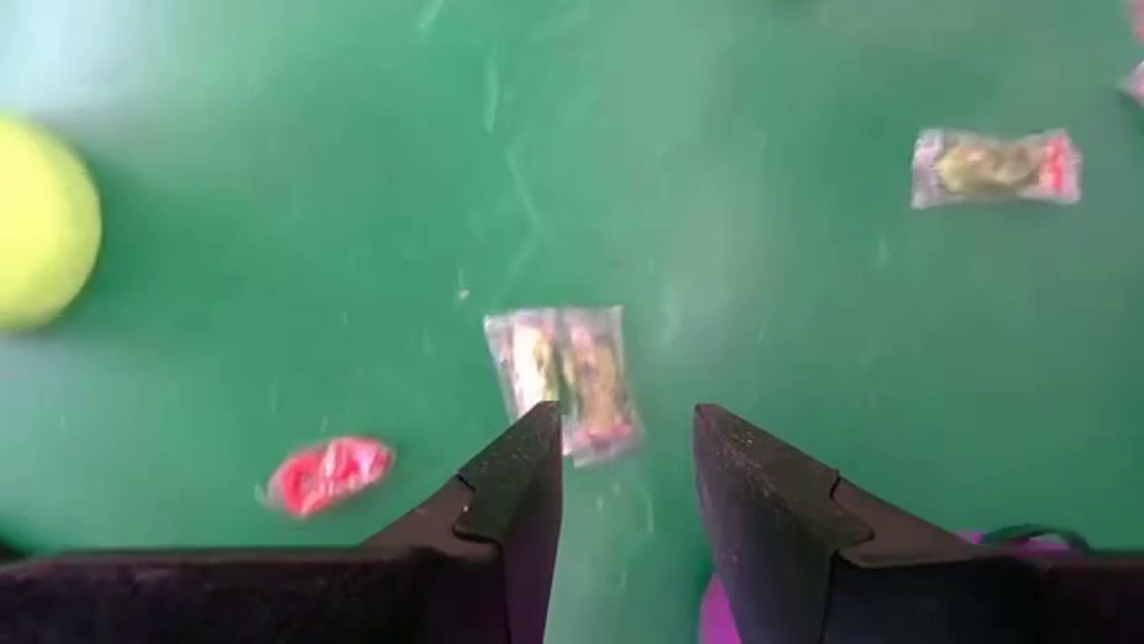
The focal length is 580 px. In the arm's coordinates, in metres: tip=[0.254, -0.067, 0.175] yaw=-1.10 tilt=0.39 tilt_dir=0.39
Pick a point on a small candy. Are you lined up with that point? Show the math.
Small candy: at (335, 467)
Spot straight below the gripper: (588, 382)
Error right in the image ~ -0.121 m
Error up in the image ~ -0.042 m
Image right, in the arm's axes = (cos(yaw), sin(yaw)) = (cos(-1.10), sin(-1.10)) = (0.454, -0.891)
Image up, in the arm's axes = (-sin(yaw), cos(yaw)) = (0.891, 0.454)
Move = error right * image right + error up * image up = -0.121 * (0.454, -0.891) + (-0.042) * (0.891, 0.454) = (-0.092, 0.089) m
New position = tip + move = (0.254, -0.067) + (-0.092, 0.089) = (0.162, 0.022) m
Length of the move = sqrt((-0.092)**2 + 0.089**2) = 0.128 m
Lined up (within 0.02 m)? 0.128 >= 0.02, so no
